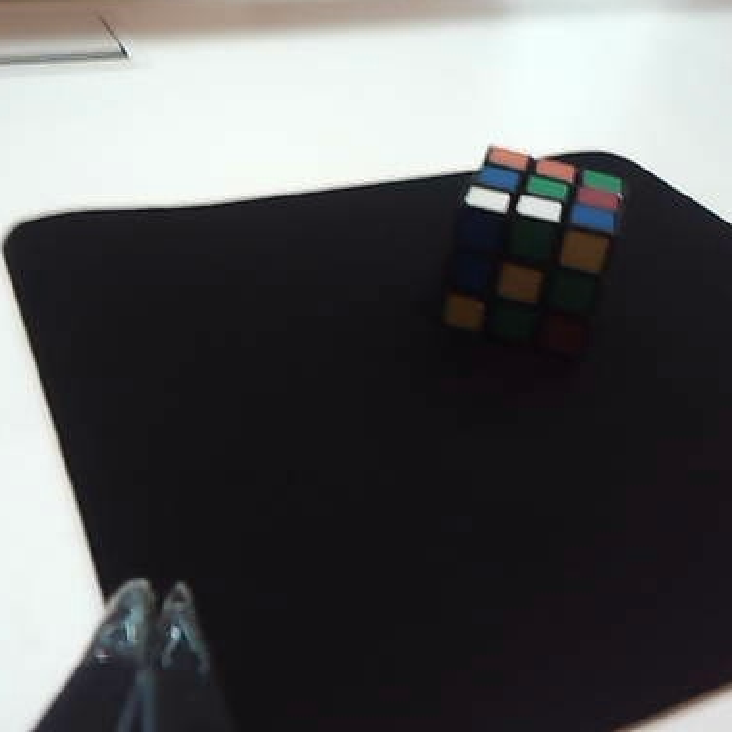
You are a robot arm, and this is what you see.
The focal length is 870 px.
<question>With the gripper camera fixed, should the cube at (536,220) be shifted right or left to centre it horizontally?</question>
<answer>left</answer>
<question>Does the cube at (536,220) measure more than 0.09 m in width?</question>
<answer>No</answer>
